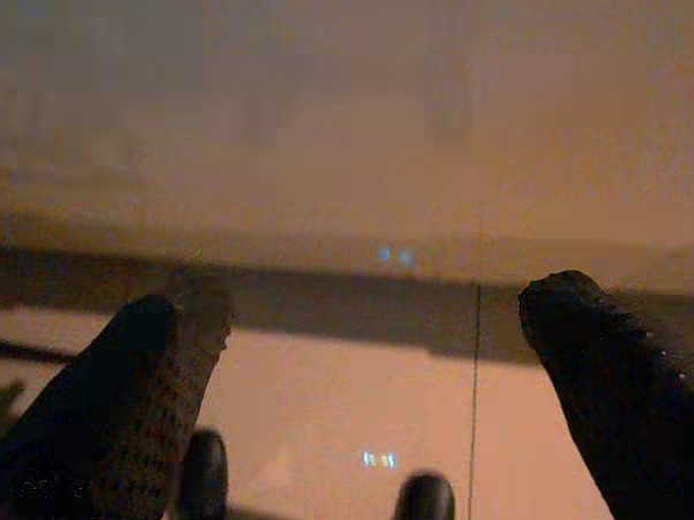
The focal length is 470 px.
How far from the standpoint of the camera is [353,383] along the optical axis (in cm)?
67.9

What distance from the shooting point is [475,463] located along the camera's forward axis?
0.619 meters

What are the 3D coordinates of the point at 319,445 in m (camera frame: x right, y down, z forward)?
(-0.039, 0.263, 0.661)

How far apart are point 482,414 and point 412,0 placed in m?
0.570

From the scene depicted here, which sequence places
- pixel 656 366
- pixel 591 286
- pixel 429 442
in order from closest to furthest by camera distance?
1. pixel 656 366
2. pixel 591 286
3. pixel 429 442

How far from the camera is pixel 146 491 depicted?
0.068 meters

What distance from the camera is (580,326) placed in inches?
3.16

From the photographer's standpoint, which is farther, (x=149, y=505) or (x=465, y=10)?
(x=465, y=10)

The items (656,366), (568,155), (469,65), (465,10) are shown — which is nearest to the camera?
(656,366)

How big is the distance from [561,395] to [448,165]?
0.263 m

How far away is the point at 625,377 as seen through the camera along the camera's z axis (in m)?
0.069

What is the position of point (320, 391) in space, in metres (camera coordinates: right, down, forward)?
(-0.038, 0.193, 0.684)

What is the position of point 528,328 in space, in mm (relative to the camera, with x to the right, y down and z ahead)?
(39, 15, 100)

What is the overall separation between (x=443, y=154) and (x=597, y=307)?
25.2cm

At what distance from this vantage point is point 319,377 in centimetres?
69.0

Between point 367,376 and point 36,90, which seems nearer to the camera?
point 36,90

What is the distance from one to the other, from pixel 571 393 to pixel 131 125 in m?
0.339

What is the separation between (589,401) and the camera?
3.09 inches

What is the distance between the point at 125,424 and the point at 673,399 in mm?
73

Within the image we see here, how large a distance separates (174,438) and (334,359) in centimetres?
62.9

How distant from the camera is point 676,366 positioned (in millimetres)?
62

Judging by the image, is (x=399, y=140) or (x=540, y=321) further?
(x=399, y=140)

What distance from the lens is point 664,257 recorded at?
47.9cm
